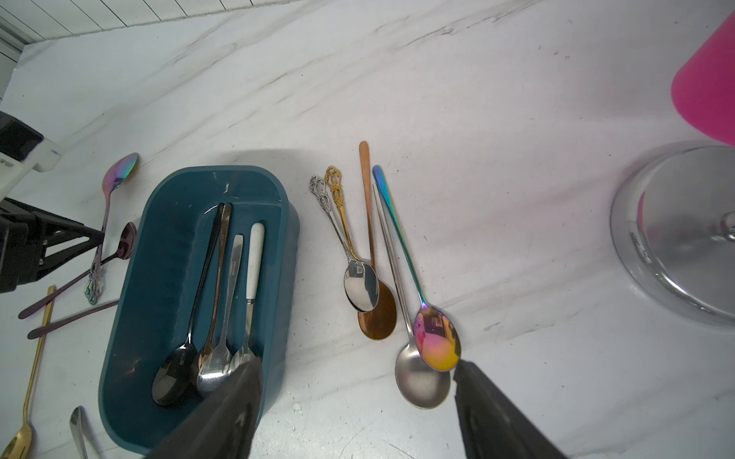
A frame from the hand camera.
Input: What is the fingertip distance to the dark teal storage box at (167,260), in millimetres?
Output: 295 millimetres
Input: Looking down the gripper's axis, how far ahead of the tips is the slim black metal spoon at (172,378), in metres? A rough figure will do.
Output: 0.11 metres
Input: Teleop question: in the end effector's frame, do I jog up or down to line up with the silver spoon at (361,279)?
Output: down
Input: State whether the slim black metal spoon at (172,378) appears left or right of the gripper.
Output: left
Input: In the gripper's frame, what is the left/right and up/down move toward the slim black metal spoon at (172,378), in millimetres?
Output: 192 millimetres to the left and 159 millimetres down
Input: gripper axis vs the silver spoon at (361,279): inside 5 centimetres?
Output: no
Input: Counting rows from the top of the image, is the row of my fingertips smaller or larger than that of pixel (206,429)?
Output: smaller
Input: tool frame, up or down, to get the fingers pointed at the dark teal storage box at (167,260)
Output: down
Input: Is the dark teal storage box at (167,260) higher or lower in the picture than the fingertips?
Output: higher
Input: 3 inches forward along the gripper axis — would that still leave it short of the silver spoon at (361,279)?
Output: yes
